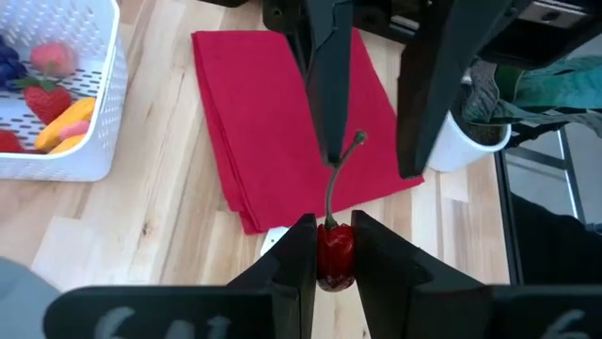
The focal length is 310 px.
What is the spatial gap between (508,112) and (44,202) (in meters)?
0.43

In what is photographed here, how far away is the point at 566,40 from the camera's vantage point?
0.448ft

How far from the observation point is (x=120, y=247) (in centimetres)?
26.4

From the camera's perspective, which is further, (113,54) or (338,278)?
(113,54)

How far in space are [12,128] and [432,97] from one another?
0.34 metres

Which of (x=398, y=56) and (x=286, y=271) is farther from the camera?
(x=398, y=56)

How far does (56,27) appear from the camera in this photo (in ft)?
0.88

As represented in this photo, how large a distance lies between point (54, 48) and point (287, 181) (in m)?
0.25

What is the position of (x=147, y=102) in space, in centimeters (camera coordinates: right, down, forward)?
(-16.2, -7.3, 31.2)

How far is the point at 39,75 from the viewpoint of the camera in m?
0.28

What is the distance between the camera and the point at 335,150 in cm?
10.0

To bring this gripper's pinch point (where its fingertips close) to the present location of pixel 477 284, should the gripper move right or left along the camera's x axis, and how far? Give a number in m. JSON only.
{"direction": "right", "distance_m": 0.024}

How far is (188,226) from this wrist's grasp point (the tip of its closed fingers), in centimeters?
21.5

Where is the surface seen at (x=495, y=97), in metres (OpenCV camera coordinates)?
(0.178, -0.070, 0.281)

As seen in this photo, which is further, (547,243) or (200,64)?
(547,243)

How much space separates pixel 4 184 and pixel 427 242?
418 mm

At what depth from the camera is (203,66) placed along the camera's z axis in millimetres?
331

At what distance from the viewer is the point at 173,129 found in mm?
311

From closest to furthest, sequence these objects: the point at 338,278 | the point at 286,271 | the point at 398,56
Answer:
the point at 286,271
the point at 338,278
the point at 398,56

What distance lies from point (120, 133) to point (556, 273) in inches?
36.96

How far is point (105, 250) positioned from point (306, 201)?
0.614ft

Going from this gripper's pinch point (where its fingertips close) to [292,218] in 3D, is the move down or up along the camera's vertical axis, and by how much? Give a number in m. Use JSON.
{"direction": "down", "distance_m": 0.028}

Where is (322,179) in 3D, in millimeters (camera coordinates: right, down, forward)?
(20, 7, 333)

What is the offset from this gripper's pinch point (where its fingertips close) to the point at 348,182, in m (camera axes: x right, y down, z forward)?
(0.040, -0.008, 0.233)

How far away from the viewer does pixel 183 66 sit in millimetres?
337

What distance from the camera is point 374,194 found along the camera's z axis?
34.8 centimetres

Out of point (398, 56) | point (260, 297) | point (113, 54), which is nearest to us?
point (260, 297)
